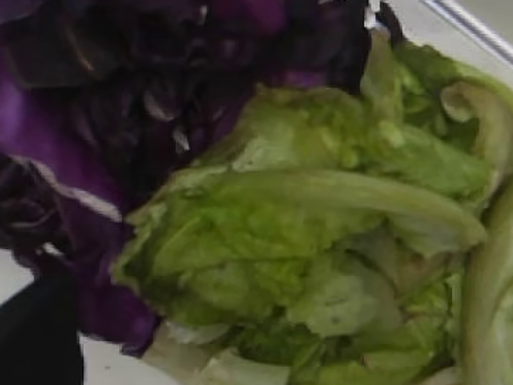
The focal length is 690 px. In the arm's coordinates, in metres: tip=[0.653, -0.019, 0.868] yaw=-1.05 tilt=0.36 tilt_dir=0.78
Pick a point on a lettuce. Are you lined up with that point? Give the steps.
Lettuce: pixel (360, 262)
Going straight down, the gripper lands at: (325, 262)
Offset right in the image ~ 0.009 m
Offset up in the image ~ -0.001 m
Image right, in the arm's axes = (cos(yaw), sin(yaw)) = (cos(-1.05), sin(-1.05)) = (0.498, -0.867)
Image up, in the arm's axes = (-sin(yaw), cos(yaw)) = (0.867, 0.498)
Move = offset right * image right + offset up * image up = 0.009 * (0.498, -0.867) + (-0.001) * (0.867, 0.498) = (0.004, -0.008) m
Target = tip + move = (0.653, -0.019) + (0.004, -0.008) = (0.657, -0.027) m
Distance to move = sqrt(0.004**2 + (-0.008)**2) = 0.009 m
Lined up (within 0.02 m)? 0.009 < 0.02, so yes
